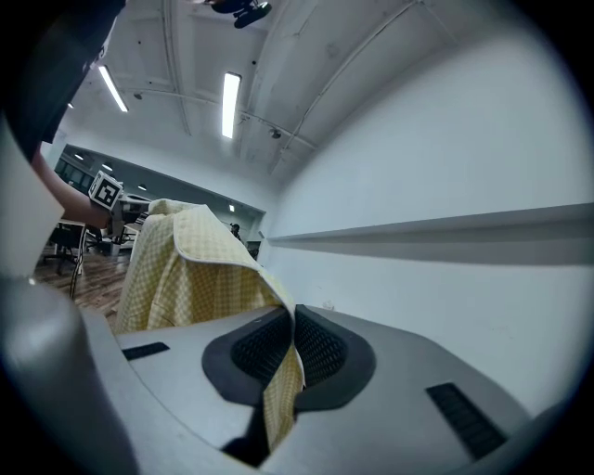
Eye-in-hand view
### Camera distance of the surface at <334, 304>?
Approx. 40.8 in.

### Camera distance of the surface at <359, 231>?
Approx. 36.7 in.

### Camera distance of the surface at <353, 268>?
Approx. 38.8 in.

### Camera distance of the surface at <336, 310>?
Approx. 39.4 in.

